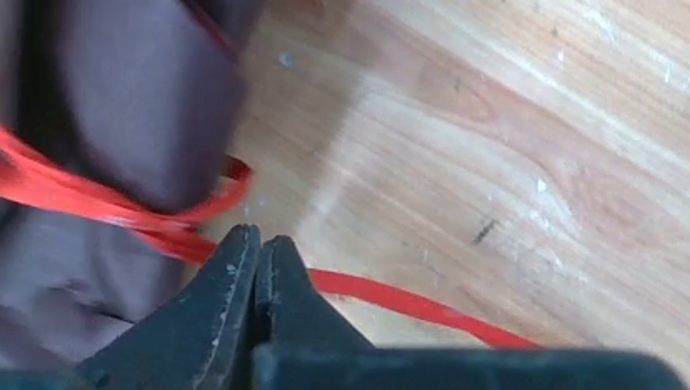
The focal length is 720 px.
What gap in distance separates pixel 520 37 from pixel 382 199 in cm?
5.1

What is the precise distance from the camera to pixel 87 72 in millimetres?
139

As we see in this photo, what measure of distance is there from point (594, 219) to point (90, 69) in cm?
11.9

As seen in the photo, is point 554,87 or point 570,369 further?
point 554,87

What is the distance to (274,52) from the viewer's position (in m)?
0.179

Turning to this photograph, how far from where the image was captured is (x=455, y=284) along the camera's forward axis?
180 millimetres

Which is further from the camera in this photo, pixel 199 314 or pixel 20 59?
pixel 20 59

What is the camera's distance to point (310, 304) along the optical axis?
4.02 inches

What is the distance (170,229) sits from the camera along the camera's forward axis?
144 millimetres

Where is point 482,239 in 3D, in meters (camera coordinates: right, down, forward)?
(0.033, 0.011, 0.177)

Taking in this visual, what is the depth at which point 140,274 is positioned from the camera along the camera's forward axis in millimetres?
154

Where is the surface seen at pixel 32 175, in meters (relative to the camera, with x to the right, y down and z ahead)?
(-0.064, -0.004, 0.141)

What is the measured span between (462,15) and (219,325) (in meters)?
0.108

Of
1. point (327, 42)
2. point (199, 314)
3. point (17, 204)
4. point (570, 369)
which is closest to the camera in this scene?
point (570, 369)

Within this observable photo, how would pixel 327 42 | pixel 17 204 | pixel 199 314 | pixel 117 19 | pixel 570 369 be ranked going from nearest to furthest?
pixel 570 369 → pixel 199 314 → pixel 117 19 → pixel 17 204 → pixel 327 42

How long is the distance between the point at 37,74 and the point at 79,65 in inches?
0.54

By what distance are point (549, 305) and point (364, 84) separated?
7.0 centimetres

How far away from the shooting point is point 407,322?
0.601 feet

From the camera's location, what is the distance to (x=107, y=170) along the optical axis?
0.469 feet

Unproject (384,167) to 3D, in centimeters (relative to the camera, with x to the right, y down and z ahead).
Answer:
(0.9, -0.7, 17.9)

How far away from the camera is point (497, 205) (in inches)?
6.93

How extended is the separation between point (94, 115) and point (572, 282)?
11.6 centimetres

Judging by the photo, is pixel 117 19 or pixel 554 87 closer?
pixel 117 19
